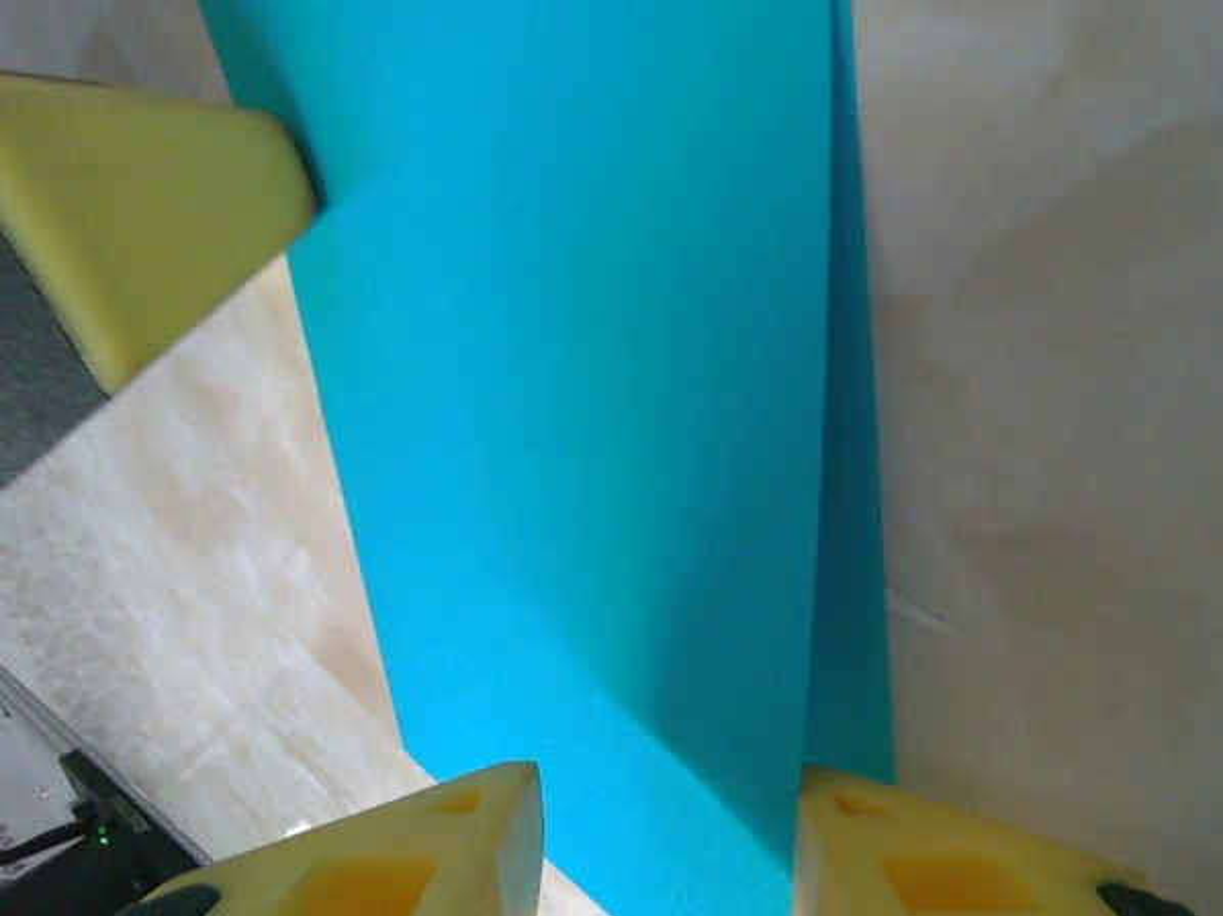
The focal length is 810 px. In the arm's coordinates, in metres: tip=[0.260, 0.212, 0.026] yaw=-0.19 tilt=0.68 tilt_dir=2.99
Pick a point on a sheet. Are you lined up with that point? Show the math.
Sheet: pixel (596, 409)
Where the gripper would land if lowered straight down: (734, 729)
Error right in the image ≈ -0.023 m
Error up in the image ≈ 0.038 m
Image right, in the arm's axes = (cos(yaw), sin(yaw)) = (cos(-0.19), sin(-0.19)) = (0.982, -0.189)
Image up, in the arm's axes = (-sin(yaw), cos(yaw)) = (0.189, 0.982)
Move = error right × image right + error up × image up = -0.023 × (0.982, -0.189) + 0.038 × (0.189, 0.982) = (-0.015, 0.042) m
Goal = tip + move = (0.260, 0.212) + (-0.015, 0.042) = (0.245, 0.254) m
Distance to move = √((-0.015)² + 0.042²) = 0.045 m
Lined up (within 0.02 m)? 0.045 ≥ 0.02, so no
